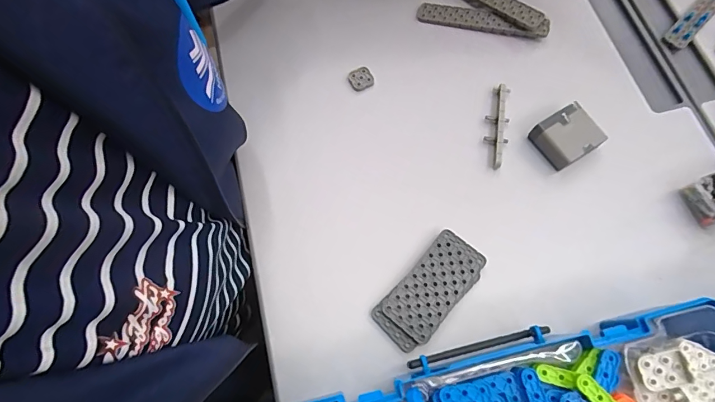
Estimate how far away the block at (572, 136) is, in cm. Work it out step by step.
Edges: (540, 153), (592, 118)
Physical size ≈ 6.6 cm
Apparent size = √((592 − 540)² + (153 − 118)²) = 63 px
Focal length ≈ 410 px
Distance from the camera = focal length × physical size / apparent size = 410 × 6.6 / 63 = 43.0 cm
